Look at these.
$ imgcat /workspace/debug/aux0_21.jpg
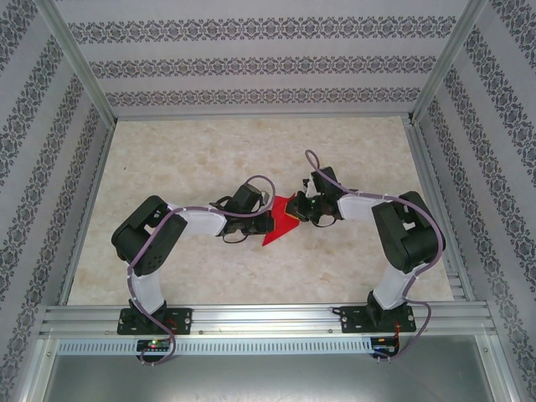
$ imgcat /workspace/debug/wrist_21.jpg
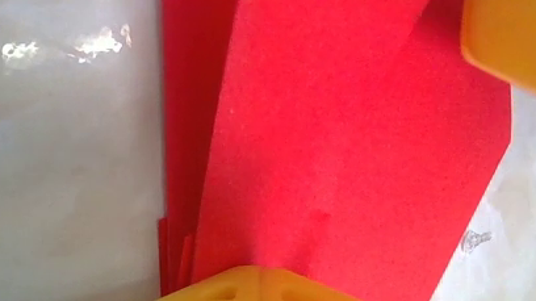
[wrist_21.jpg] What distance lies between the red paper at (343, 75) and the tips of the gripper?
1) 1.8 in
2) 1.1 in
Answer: 1
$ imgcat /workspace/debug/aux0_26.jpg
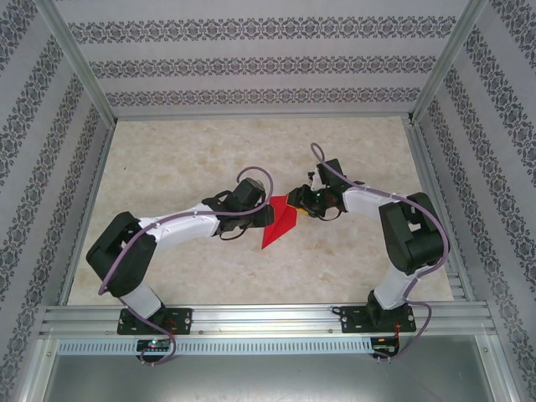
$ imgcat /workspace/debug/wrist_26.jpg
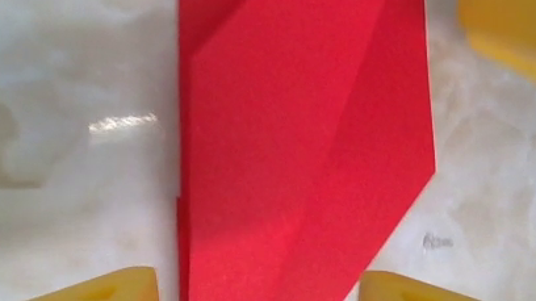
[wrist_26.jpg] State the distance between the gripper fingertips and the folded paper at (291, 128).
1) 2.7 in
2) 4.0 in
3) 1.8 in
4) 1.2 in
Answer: 1
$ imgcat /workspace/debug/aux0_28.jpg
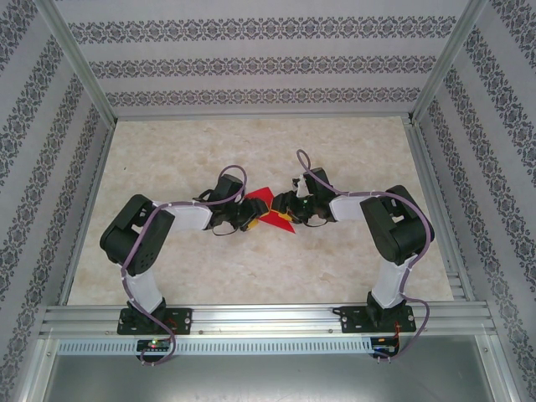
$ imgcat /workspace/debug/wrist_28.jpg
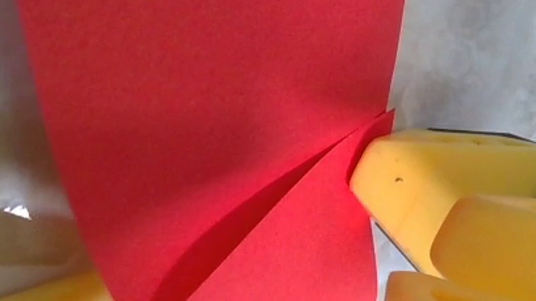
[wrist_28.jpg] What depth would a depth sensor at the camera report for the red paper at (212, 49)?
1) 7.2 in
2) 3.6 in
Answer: 2
